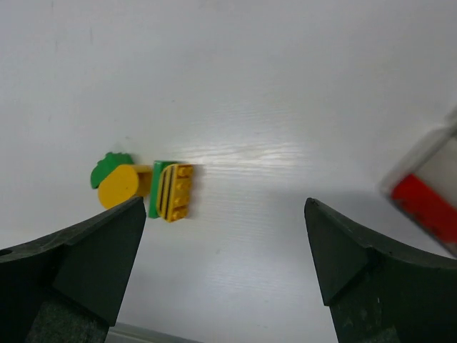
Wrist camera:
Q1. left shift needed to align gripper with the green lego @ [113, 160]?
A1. Yes.

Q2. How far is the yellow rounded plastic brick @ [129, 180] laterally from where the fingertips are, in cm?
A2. Left: 11.2 centimeters.

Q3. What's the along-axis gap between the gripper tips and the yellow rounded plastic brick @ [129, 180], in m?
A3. 0.109 meters.

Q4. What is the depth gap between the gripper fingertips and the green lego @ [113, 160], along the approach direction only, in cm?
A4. 13.1 centimeters.

